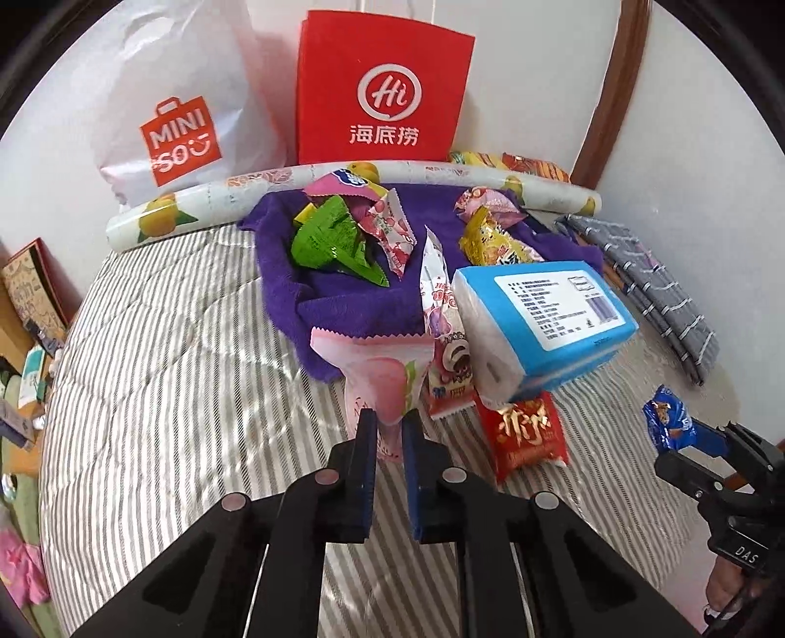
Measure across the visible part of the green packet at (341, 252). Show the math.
Real size ≈ 4.9 cm
Endpoints: (314, 269), (364, 238)
Apparent size = √((364 - 314)² + (269 - 238)²) = 59 px
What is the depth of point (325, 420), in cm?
17.7
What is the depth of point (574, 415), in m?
0.195
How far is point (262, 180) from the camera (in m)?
0.284
